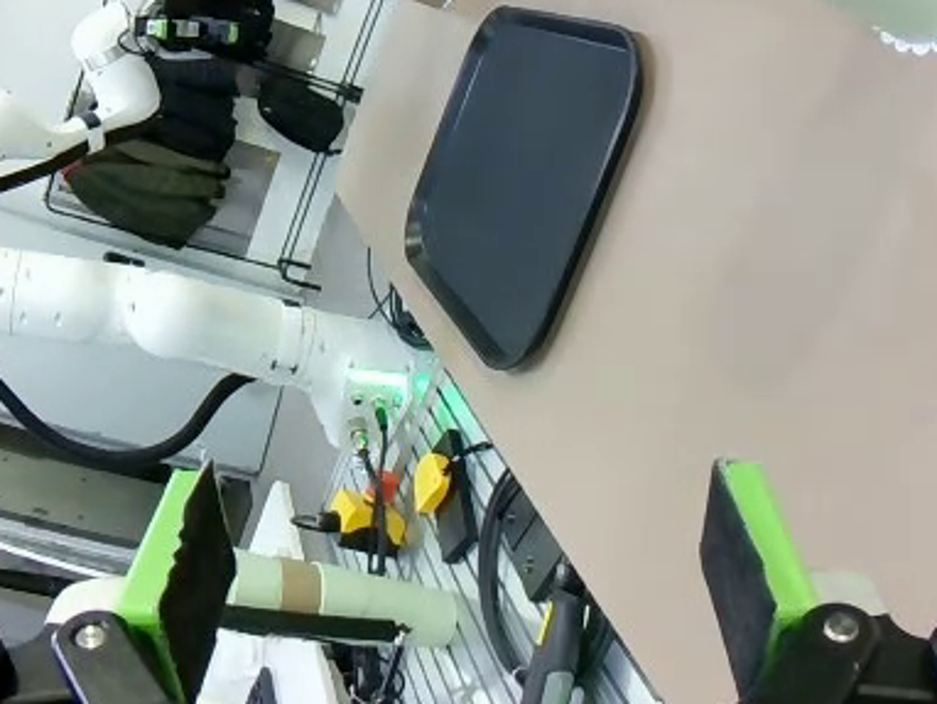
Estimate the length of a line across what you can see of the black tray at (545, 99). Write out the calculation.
Real size ~ 26.3 cm
Edges: (459, 327), (577, 21)
Apparent size = sqrt((577 - 459)**2 + (327 - 21)**2) = 328 px
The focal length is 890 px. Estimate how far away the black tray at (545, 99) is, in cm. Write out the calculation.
Depth = focal length * real size / apparent size = 890 * 26.3 / 328 = 71.4 cm
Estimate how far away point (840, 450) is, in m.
0.351
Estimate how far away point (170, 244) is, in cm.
431.7
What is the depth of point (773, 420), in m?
0.394
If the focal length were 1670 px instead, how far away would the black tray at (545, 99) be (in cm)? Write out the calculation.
Depth = focal length * real size / apparent size = 1670 * 26.3 / 328 = 133.9 cm
